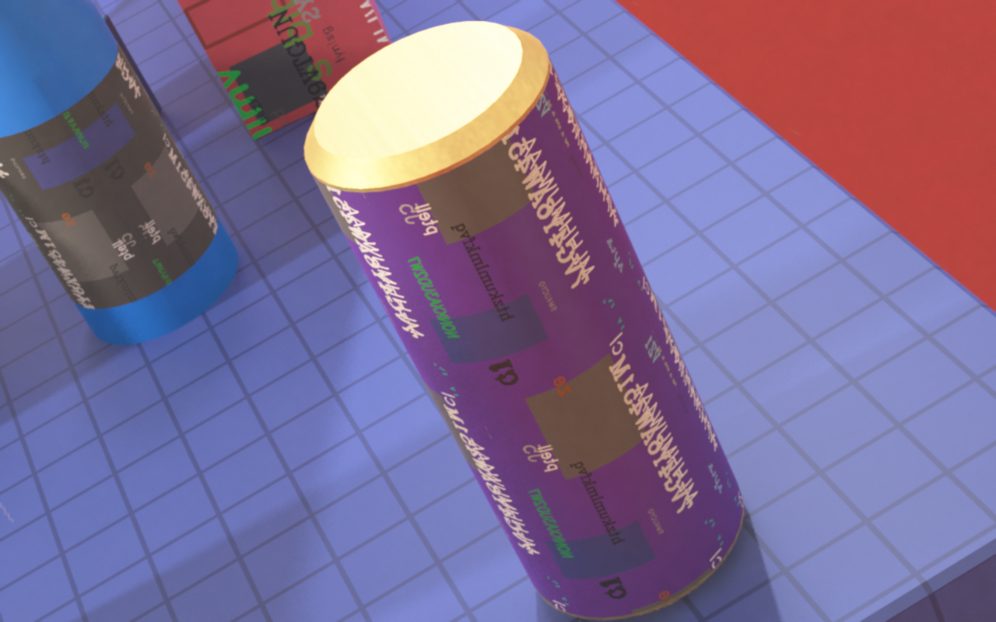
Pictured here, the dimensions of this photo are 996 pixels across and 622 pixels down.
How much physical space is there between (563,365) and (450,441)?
0.127 meters

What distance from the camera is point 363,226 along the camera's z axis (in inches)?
16.62

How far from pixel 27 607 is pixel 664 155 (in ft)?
0.724

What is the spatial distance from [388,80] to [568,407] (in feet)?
0.252

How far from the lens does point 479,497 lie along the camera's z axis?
53.8 cm

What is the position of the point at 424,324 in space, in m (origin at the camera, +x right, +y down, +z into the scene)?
(-0.015, 0.003, 0.435)

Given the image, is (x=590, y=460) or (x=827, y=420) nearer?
(x=590, y=460)

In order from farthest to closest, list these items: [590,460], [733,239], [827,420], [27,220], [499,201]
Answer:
1. [27,220]
2. [733,239]
3. [827,420]
4. [590,460]
5. [499,201]

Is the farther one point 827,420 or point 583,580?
point 827,420

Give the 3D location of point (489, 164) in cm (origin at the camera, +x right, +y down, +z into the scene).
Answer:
(-0.2, -2.8, 41.0)

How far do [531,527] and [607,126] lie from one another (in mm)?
209

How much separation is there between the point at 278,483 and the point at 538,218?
0.180 meters

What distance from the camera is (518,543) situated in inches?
18.88

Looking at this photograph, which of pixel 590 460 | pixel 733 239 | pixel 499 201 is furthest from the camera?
pixel 733 239

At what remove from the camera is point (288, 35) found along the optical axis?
0.709m

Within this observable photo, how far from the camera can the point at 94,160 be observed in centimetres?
61.9

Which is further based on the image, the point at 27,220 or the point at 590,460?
the point at 27,220

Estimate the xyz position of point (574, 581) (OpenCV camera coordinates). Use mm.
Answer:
(17, 60, 476)

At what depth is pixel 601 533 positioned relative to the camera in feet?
1.522

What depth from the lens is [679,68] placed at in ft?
2.161

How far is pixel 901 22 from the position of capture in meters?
2.098

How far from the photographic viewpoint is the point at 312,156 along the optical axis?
42.7 cm

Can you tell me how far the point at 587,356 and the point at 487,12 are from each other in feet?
1.038
